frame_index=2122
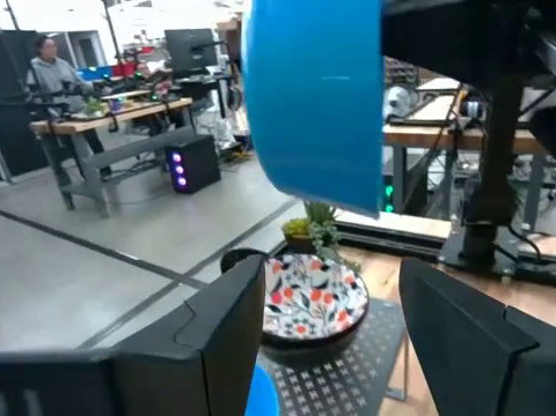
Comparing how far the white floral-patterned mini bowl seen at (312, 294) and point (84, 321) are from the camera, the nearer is the white floral-patterned mini bowl seen at (312, 294).
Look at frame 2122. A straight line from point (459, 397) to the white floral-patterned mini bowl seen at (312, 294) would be 0.32 metres long.
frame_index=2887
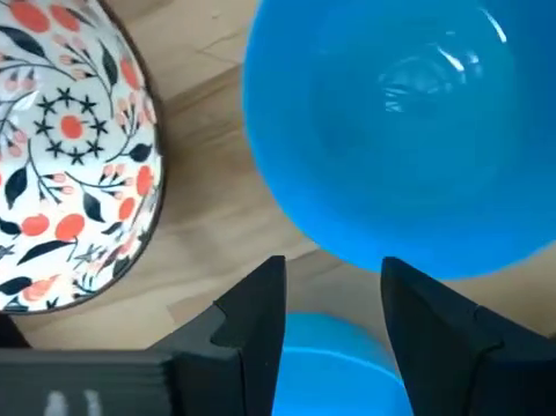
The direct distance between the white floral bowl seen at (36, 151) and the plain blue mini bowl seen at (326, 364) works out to 0.17 metres.
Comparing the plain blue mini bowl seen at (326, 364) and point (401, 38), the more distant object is the plain blue mini bowl seen at (326, 364).
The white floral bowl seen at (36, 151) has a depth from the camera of 0.17 metres.
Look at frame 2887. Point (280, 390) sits 0.20 metres from the camera.
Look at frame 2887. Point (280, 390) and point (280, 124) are 0.14 metres apart.
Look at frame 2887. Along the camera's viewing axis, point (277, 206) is 0.18 metres out.
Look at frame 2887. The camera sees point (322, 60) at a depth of 0.15 metres.
